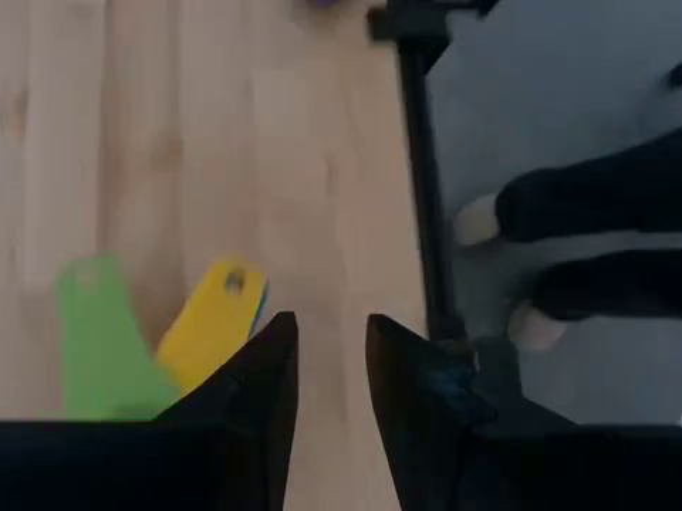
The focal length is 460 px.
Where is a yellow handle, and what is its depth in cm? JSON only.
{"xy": [212, 322], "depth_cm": 21.5}
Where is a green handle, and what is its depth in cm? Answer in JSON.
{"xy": [103, 341], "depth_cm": 20.1}
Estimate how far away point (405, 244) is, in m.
0.299
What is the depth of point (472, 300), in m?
1.176
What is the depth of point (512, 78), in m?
1.299
